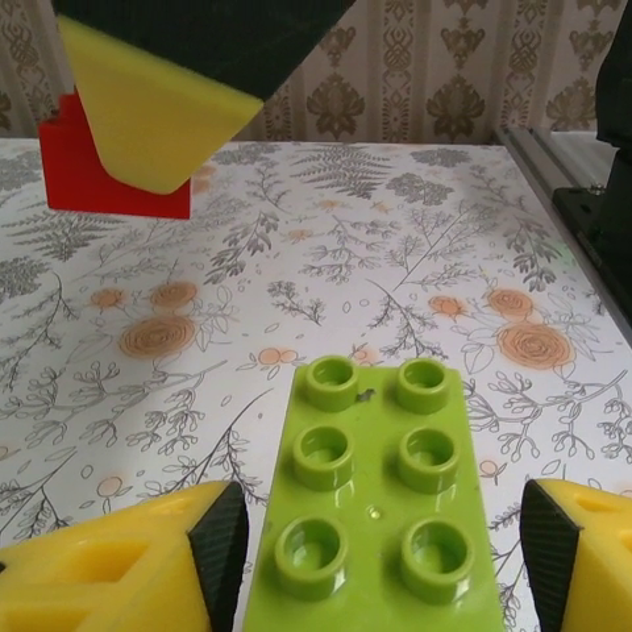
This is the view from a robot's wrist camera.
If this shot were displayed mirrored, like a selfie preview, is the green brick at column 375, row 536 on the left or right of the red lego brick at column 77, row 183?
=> left
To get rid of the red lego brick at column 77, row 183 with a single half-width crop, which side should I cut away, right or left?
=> left
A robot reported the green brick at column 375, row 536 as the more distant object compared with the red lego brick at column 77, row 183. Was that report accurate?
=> no
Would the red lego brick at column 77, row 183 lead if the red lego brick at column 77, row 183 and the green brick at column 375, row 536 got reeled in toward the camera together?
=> no
